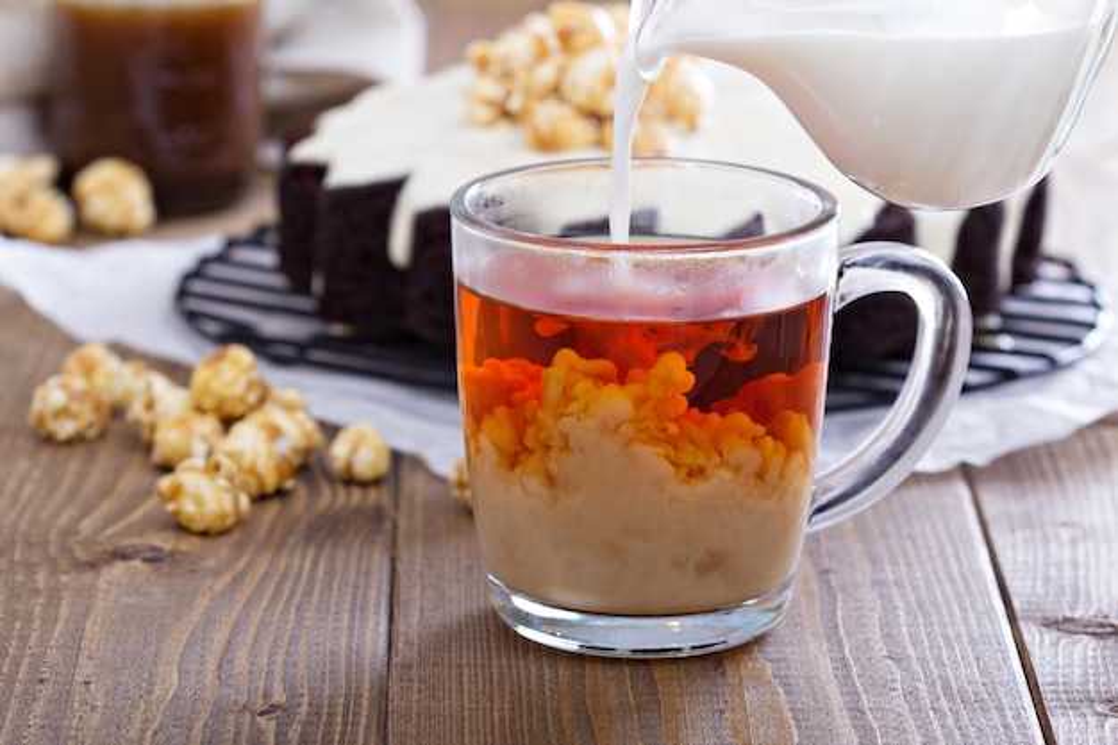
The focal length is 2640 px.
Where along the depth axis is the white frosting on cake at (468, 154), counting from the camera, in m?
0.754 metres
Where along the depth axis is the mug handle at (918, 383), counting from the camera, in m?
0.603 metres
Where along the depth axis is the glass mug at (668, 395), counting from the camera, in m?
0.551 metres
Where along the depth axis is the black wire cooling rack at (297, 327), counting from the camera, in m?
0.787 metres
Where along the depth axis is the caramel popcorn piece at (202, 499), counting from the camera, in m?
0.640 metres
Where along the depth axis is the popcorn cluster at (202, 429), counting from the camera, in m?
0.681 metres
